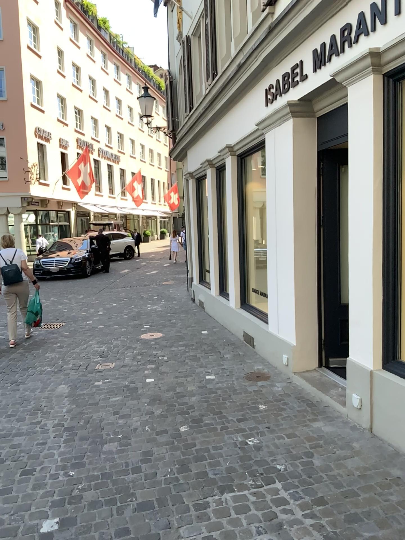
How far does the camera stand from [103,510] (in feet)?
8.38

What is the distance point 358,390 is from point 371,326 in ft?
1.78

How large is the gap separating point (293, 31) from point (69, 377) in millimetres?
4094

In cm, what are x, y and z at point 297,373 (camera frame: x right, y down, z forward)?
(93, 104, 447)

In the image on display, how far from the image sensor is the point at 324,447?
10.1 feet

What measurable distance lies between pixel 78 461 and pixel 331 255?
2954 mm

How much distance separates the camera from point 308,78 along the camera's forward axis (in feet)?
12.6

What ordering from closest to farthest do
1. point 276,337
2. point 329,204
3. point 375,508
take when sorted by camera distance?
point 375,508 < point 329,204 < point 276,337

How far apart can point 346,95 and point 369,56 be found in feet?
1.37

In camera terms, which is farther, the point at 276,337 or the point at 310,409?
the point at 276,337

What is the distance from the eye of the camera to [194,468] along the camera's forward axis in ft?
9.57

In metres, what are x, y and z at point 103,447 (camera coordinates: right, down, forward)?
(-0.73, 1.31, 3.29)

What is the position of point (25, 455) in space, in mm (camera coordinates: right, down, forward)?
(-1285, 1351, 3246)

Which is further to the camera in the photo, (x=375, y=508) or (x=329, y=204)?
(x=329, y=204)

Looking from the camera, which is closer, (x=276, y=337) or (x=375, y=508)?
(x=375, y=508)

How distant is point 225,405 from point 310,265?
1568 millimetres

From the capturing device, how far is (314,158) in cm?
433

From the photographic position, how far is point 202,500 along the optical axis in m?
2.58

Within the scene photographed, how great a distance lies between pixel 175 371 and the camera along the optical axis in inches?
192

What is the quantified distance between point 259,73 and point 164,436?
149 inches

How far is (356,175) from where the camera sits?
3244 mm

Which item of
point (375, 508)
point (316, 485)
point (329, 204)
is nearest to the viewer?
point (375, 508)

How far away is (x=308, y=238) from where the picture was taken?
439cm
